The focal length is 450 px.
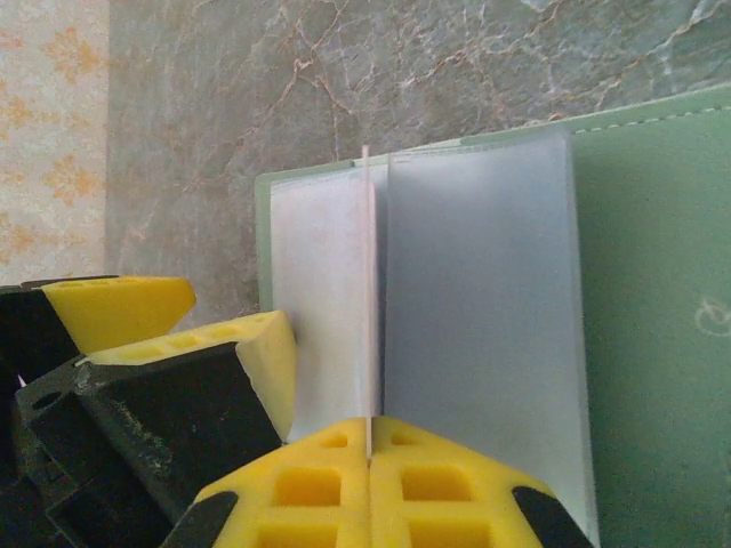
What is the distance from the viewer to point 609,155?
0.084 metres

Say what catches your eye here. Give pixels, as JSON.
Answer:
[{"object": "thin pale card", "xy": [367, 284]}]

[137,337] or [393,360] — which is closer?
[393,360]

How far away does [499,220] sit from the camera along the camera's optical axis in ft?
0.314

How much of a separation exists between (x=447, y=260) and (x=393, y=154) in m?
0.036

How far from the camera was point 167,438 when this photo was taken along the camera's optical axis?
0.107 m

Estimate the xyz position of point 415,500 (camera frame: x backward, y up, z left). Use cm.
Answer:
(-7.3, -3.8, -0.7)

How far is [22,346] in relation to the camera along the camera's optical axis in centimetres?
18.4

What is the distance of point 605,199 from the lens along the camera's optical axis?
0.276ft

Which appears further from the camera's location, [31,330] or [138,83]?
[138,83]

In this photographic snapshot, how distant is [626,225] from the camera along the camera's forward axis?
82 millimetres

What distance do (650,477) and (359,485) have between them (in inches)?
2.10

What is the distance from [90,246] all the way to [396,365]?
576mm

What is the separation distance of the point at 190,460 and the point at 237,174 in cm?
14.7

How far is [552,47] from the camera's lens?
9.2 centimetres

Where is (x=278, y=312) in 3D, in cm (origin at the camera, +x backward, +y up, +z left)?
(-14.9, -1.4, 3.1)

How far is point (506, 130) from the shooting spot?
10.1 centimetres
